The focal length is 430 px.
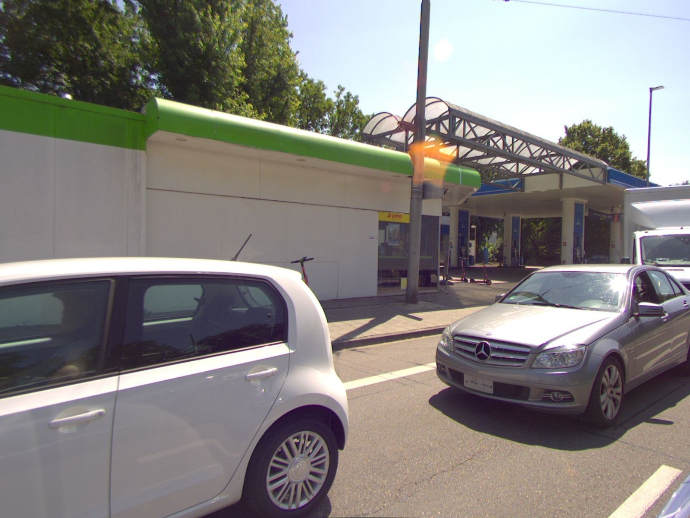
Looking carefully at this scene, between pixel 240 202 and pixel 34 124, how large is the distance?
12.5ft

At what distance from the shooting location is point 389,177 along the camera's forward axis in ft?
40.4

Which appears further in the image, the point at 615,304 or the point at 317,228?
the point at 317,228

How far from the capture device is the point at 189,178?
29.8 feet

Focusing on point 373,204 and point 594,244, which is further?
point 594,244

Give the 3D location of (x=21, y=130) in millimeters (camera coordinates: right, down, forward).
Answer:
(-5288, -2024, 7266)

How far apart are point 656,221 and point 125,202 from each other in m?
11.7

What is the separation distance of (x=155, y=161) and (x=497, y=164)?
16262mm

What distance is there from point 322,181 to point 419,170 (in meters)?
2.59

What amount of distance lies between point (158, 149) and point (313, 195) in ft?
12.1

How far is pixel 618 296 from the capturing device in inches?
202

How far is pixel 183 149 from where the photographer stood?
9.00 metres

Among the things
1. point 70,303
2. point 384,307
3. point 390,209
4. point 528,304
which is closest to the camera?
point 70,303

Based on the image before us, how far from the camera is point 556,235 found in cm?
4603

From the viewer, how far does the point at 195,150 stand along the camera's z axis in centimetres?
914

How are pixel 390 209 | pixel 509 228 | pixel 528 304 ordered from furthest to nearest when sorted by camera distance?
pixel 509 228, pixel 390 209, pixel 528 304

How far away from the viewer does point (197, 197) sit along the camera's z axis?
30.3 feet

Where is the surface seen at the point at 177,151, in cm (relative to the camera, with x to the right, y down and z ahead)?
(-343, -212, 894)

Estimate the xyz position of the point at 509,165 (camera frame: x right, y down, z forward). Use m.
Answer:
(8.88, -4.84, 22.60)

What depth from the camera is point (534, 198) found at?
90.8 ft

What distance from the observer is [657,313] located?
4275 millimetres

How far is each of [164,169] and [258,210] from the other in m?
2.16

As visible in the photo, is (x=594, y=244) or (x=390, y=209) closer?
(x=390, y=209)
